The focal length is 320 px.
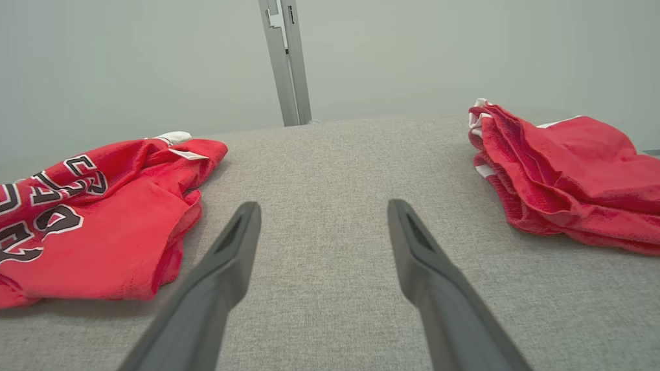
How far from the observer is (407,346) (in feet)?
0.614

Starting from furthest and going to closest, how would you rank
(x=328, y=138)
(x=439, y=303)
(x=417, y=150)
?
(x=328, y=138) → (x=417, y=150) → (x=439, y=303)

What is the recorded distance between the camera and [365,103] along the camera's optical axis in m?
0.797

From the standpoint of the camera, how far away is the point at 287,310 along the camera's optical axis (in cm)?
21.0

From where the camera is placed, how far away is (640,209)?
224mm

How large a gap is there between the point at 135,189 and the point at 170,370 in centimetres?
29.0

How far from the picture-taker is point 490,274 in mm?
221

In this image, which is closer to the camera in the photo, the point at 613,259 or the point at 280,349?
the point at 280,349

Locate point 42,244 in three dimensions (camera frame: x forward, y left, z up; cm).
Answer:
(25.1, 24.5, -5.1)

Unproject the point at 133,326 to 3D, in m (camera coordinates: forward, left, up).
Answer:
(0.206, 0.133, -0.096)

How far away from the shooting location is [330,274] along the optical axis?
0.229 metres

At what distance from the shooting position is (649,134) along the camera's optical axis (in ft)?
2.726

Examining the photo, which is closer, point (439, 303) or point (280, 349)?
point (439, 303)

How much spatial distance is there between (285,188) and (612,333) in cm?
26.2

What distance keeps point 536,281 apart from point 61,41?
976 mm

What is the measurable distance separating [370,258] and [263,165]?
0.183 metres

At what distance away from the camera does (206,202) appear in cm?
31.0
